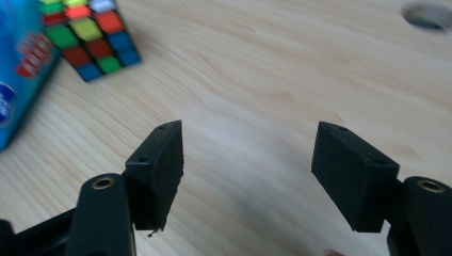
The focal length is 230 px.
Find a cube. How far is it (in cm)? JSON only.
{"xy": [89, 36], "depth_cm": 18.4}
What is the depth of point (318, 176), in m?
0.102
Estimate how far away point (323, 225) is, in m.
0.132
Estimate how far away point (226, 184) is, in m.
0.150
